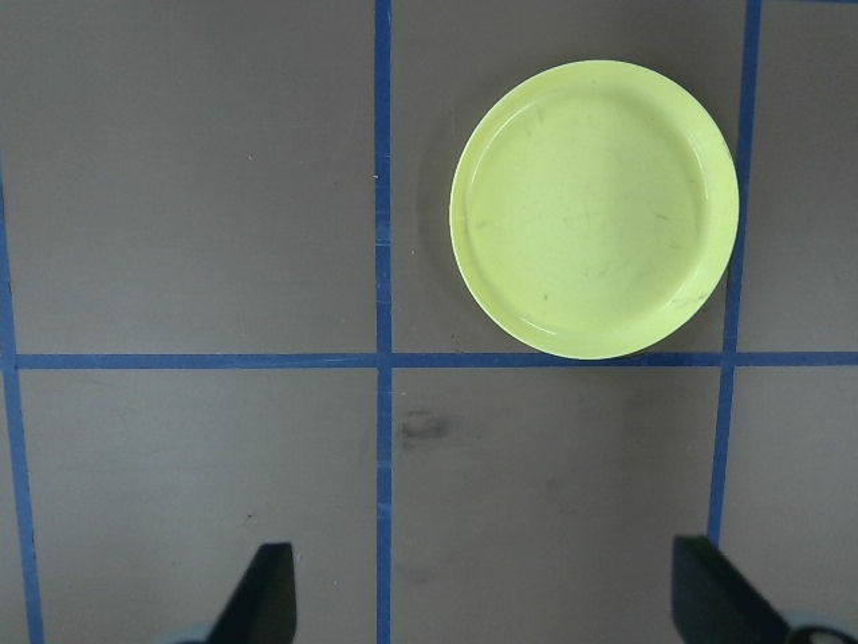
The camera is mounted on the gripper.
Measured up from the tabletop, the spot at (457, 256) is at 1.7 cm.
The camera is 40.9 cm above the tabletop.
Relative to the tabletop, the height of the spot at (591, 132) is 0.0 cm.
